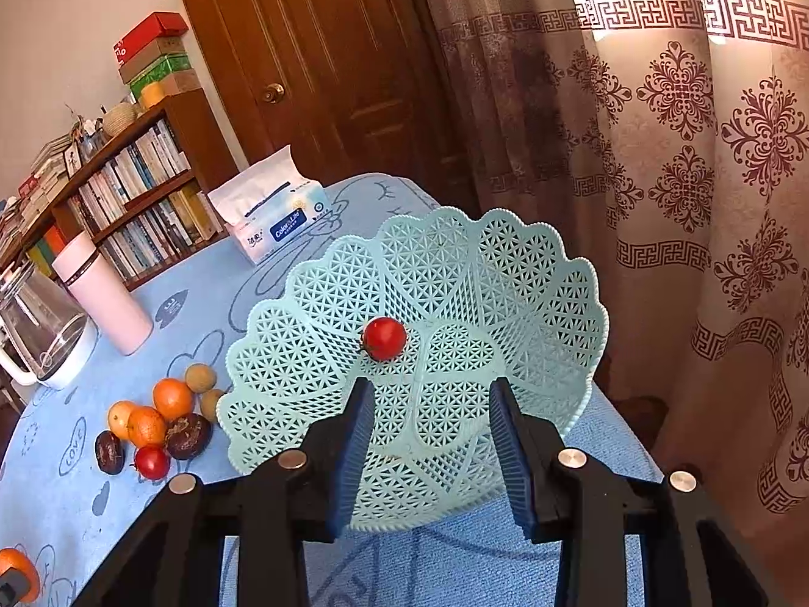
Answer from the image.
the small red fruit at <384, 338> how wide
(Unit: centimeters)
around 3.0 cm
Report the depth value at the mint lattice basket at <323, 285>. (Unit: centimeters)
around 26.8 cm
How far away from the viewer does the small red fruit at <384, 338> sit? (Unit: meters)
around 0.234 m
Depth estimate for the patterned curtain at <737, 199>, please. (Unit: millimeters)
around 274 mm
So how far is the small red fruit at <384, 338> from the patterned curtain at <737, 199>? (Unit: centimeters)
around 36.4 cm
